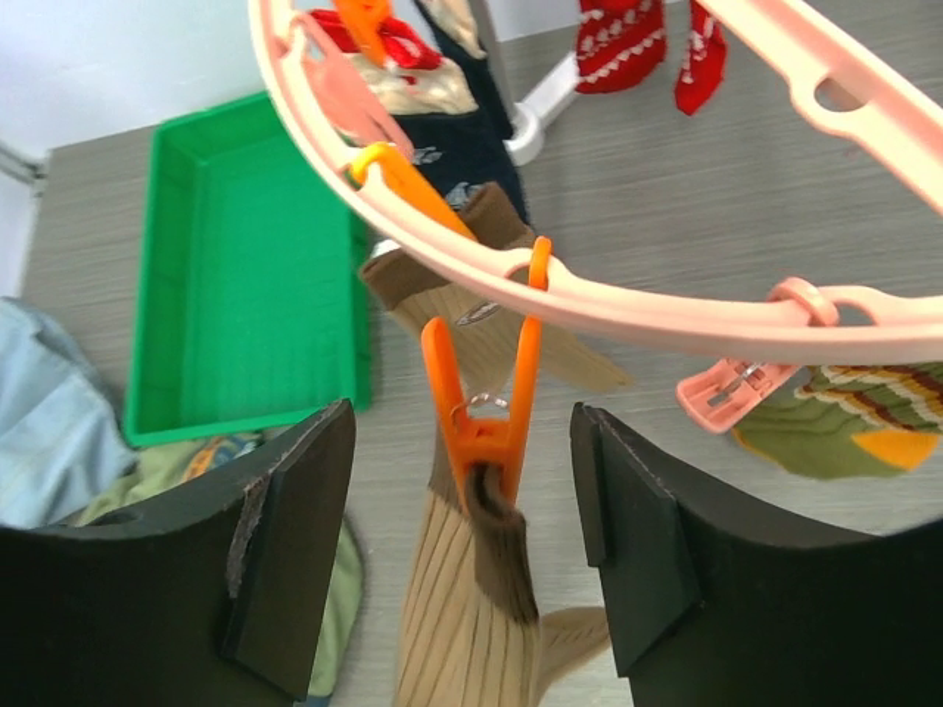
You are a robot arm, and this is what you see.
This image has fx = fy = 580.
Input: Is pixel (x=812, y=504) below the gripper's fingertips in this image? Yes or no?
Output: Yes
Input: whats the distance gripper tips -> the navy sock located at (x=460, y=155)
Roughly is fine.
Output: Approx. 23 cm
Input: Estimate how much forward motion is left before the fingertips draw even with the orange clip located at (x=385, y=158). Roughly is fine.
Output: Approx. 6 cm
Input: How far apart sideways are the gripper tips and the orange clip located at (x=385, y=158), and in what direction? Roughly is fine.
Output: 2 cm left
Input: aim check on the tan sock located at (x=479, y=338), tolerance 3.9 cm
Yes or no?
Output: No
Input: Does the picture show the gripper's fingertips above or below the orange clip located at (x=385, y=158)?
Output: Below
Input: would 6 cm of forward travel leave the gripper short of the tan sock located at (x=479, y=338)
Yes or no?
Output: Yes
